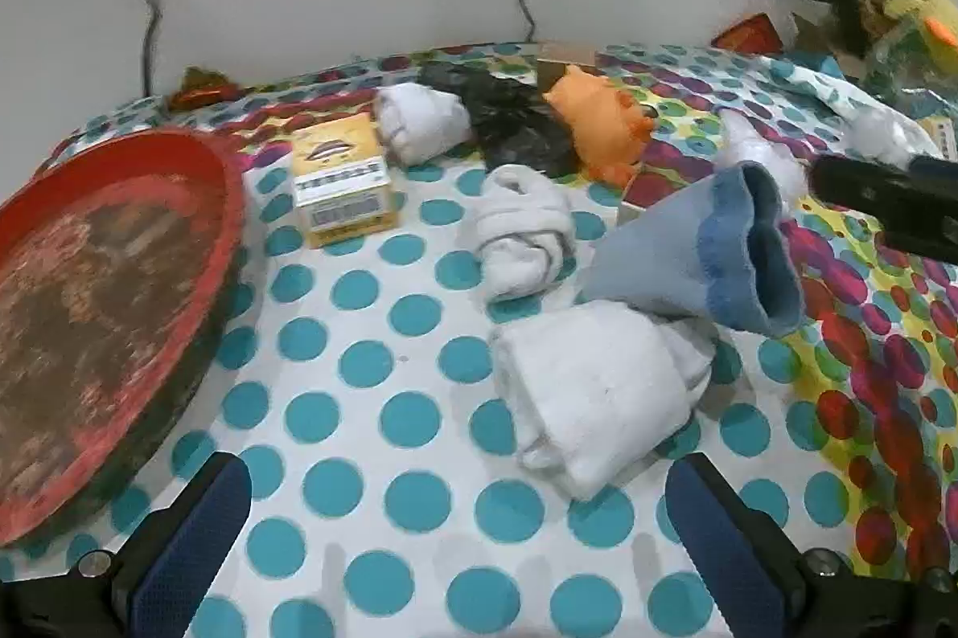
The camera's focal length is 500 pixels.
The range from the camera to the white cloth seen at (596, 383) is 6.0 in.
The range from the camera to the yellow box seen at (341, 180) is 9.8 in.
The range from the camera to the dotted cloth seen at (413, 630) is 5.6 in.
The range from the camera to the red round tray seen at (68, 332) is 9.3 in.
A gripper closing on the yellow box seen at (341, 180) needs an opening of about 2.0 in.
